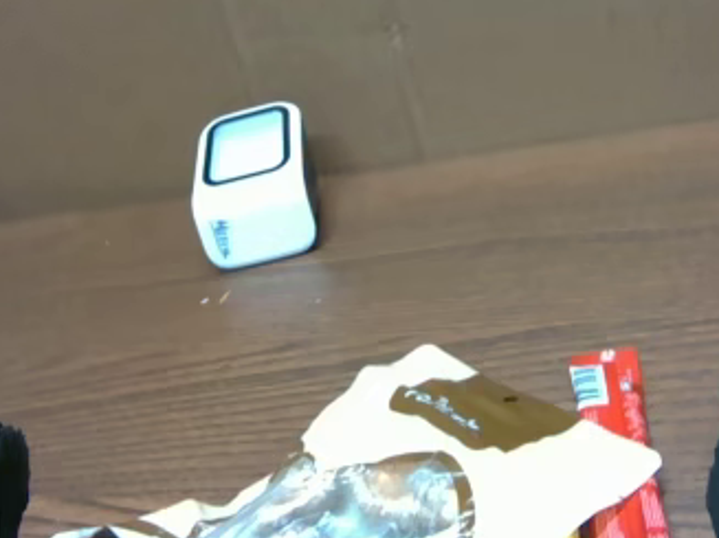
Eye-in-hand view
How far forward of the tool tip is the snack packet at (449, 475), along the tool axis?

14.2 cm.

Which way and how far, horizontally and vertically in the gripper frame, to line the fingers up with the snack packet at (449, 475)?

Right 3.0 cm, down 14.9 cm.

